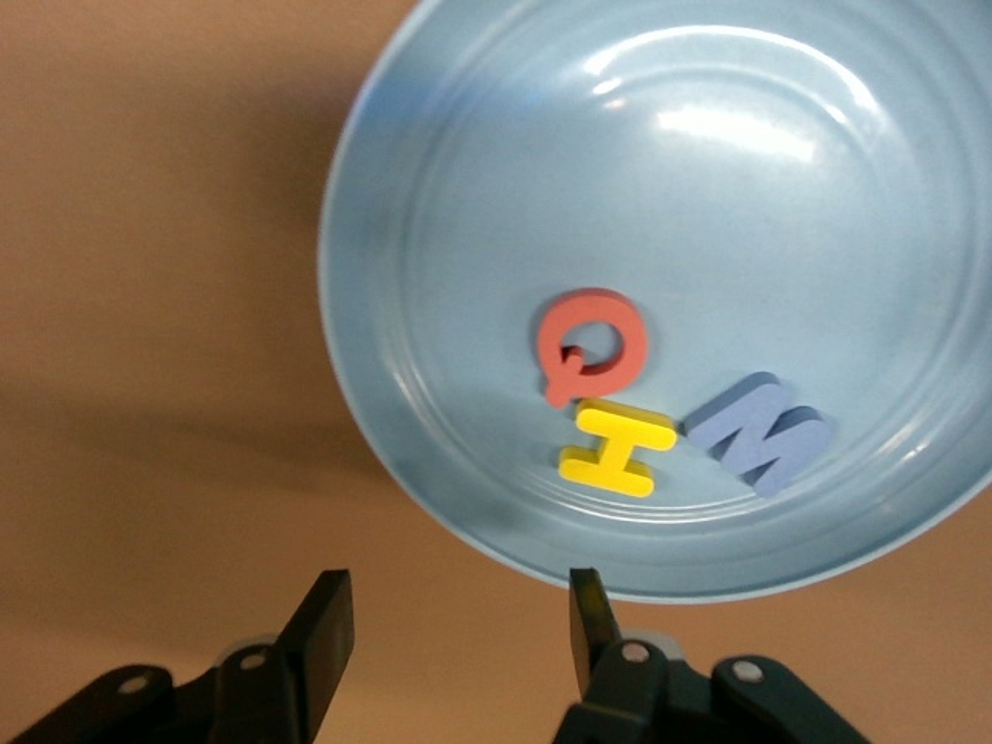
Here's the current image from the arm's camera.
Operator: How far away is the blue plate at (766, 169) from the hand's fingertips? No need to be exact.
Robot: 6 inches
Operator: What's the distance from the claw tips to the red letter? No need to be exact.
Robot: 3 inches
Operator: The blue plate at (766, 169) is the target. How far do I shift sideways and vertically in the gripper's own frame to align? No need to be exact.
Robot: right by 3 inches / up by 4 inches
